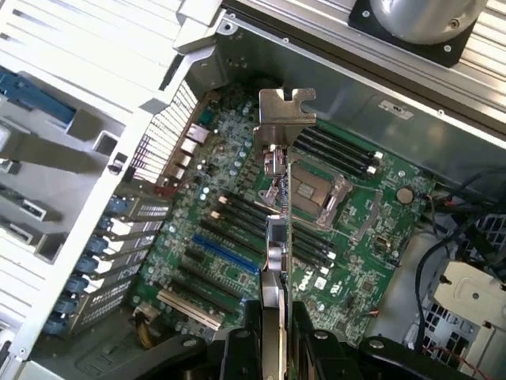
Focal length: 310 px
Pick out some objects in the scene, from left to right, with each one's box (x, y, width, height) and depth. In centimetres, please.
- metal computer case: [2, 7, 504, 371]; 28.7 cm
- green motherboard: [130, 85, 305, 260]; 38.6 cm
- silver metal cylinder: [370, 0, 117, 45]; 38.2 cm

